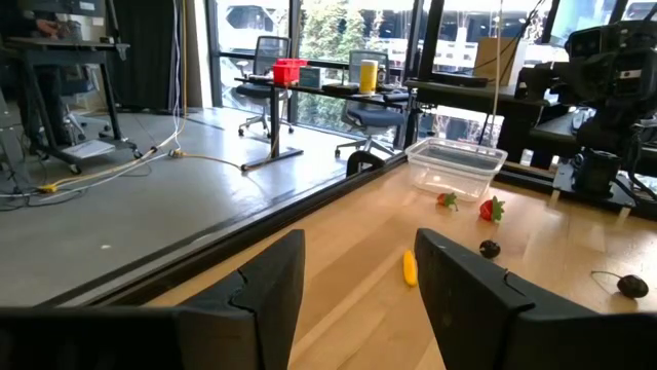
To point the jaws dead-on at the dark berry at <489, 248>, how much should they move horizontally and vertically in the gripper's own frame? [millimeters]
It's 200 mm to the right and 171 mm down in the gripper's frame.
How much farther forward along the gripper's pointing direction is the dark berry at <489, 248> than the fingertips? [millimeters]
294 mm from the fingertips.
